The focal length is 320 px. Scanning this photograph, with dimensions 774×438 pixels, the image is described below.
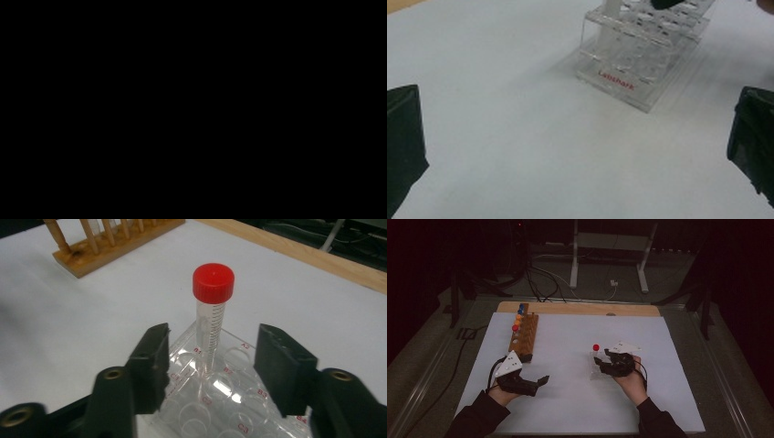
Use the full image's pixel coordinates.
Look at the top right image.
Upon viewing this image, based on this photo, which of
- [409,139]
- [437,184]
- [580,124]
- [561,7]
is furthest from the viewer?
[561,7]

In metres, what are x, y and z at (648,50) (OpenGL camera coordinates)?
(0.058, 0.051, -0.275)

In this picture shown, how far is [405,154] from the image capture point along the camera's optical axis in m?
0.077

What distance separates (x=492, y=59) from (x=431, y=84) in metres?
0.069

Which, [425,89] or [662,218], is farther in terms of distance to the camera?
[425,89]

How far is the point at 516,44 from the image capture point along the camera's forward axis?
35.3 cm

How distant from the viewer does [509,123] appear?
27.0 centimetres

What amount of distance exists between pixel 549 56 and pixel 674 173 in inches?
6.87

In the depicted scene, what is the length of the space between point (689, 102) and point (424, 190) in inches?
9.61

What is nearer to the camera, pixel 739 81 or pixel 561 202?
pixel 561 202

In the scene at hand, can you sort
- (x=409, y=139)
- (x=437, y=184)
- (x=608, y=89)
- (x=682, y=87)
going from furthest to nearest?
(x=682, y=87) → (x=608, y=89) → (x=437, y=184) → (x=409, y=139)

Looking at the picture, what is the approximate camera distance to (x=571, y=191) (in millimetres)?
232

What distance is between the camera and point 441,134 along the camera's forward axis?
251mm

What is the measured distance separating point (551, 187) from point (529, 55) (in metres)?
0.164

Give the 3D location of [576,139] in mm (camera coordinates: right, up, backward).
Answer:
(-4, -24, -267)

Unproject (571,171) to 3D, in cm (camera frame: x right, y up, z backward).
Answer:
(-0.7, -4.6, -24.4)

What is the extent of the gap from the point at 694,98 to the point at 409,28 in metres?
0.326

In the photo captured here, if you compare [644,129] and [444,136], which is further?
[644,129]

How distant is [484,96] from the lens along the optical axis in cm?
28.8

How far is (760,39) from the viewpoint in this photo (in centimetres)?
41.6

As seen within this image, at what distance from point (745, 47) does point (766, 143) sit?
362 mm

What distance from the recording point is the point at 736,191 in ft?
0.821

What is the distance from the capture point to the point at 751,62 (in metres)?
0.378
